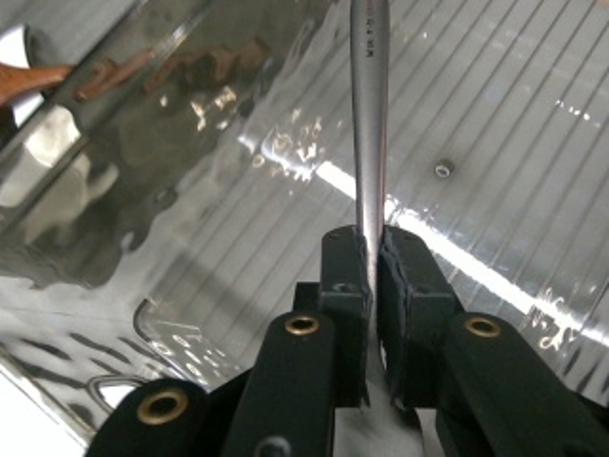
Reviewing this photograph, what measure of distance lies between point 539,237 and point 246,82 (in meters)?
0.129

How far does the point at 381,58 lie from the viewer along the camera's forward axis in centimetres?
8.5

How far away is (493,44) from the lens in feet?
0.602

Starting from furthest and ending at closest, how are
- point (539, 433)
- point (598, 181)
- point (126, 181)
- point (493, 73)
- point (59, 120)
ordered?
point (493, 73)
point (598, 181)
point (126, 181)
point (59, 120)
point (539, 433)

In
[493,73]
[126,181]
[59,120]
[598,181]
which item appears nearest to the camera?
[59,120]

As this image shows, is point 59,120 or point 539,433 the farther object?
point 59,120

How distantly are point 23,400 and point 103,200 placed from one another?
4.10 inches

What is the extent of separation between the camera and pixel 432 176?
17.1 cm

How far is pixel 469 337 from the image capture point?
0.216ft

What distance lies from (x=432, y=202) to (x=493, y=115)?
0.049 meters

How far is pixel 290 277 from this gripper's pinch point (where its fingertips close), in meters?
0.061

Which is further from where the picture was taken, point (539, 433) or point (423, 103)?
point (423, 103)

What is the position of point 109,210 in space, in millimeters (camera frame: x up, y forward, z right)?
(6, 137, -63)

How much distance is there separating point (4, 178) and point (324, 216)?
4.21 inches

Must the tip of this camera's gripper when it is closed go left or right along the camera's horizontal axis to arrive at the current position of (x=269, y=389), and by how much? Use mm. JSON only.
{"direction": "left", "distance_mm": 20}

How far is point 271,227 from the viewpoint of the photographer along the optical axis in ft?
0.577

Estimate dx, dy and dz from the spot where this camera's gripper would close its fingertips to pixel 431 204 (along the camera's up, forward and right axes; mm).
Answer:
(18, 56, 37)

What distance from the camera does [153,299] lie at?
0.579 ft

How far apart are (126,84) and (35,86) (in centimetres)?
10.3

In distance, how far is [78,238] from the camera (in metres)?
0.132

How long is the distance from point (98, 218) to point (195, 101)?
0.164ft

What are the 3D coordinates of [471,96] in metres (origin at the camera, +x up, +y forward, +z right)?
(0.058, 0.178, 0.074)

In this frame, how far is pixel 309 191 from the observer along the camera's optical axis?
177 mm

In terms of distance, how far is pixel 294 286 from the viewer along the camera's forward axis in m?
0.167

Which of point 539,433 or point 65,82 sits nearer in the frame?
point 539,433

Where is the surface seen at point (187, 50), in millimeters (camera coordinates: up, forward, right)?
(55, 130, -36)

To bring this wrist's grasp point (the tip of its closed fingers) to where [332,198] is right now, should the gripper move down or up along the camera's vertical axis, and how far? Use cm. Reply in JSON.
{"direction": "up", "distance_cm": 2.1}
